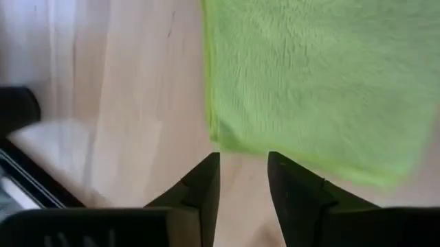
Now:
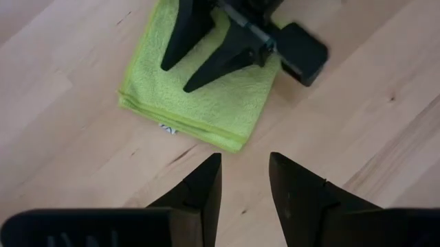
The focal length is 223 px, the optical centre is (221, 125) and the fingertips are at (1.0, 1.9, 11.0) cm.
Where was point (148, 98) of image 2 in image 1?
[246, 133]
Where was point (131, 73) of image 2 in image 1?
[214, 107]
